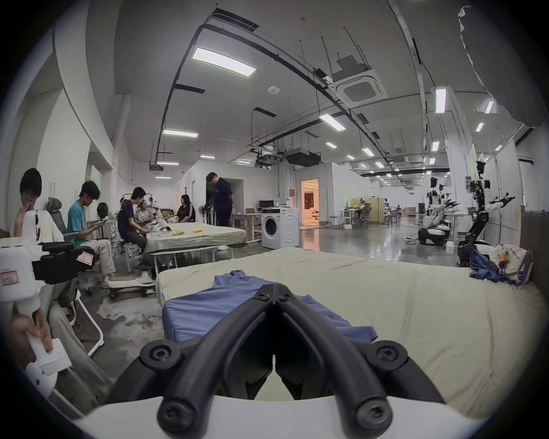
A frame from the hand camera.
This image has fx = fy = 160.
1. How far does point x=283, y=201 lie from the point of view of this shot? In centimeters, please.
836.2 centimeters
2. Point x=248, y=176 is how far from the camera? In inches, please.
308.0 inches
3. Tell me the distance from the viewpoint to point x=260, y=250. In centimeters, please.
326.8 centimeters
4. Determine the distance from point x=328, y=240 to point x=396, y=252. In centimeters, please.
195.3 centimeters
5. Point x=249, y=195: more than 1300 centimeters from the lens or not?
No
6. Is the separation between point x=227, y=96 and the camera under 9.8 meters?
Yes
